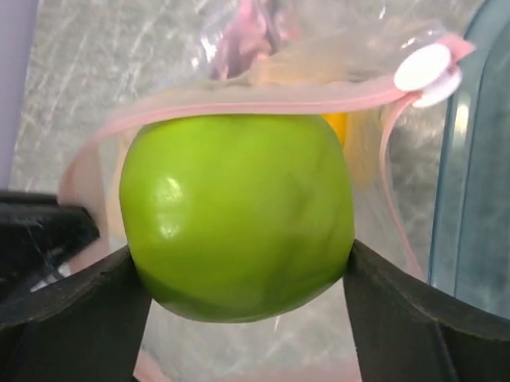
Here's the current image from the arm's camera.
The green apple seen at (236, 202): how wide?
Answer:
about 6.6 centimeters
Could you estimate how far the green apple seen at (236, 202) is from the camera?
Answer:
about 10.6 centimeters
